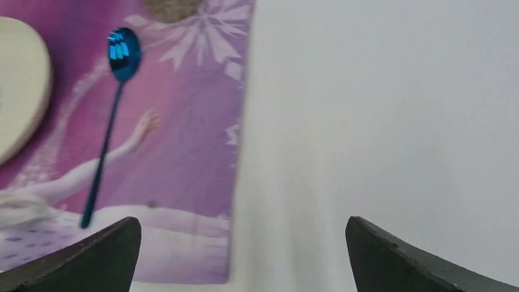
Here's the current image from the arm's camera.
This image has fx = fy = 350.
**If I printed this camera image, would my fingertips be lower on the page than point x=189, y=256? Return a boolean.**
false

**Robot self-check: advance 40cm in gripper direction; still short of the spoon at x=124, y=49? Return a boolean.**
false

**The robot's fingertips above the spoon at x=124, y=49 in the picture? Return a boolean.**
false

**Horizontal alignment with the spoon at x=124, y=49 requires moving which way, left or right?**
left

